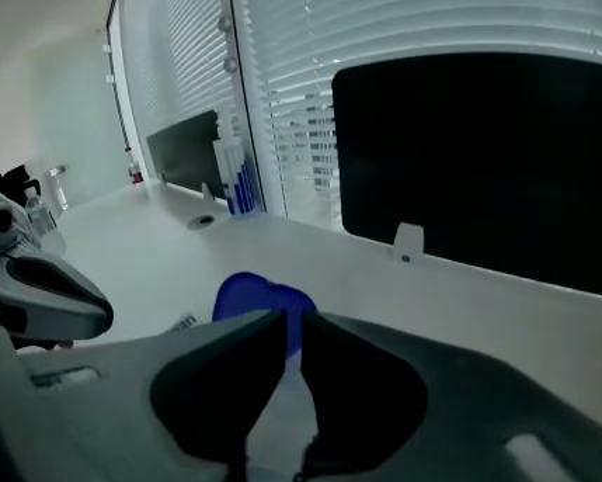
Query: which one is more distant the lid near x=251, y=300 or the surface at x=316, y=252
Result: the surface at x=316, y=252
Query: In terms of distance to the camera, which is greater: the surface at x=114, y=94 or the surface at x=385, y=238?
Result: the surface at x=114, y=94
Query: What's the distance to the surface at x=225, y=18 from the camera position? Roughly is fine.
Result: 26 cm
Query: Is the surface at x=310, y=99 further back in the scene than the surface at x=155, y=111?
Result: no
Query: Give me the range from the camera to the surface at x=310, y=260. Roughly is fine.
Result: 32 cm
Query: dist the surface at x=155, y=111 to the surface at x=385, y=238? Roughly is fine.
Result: 101 cm
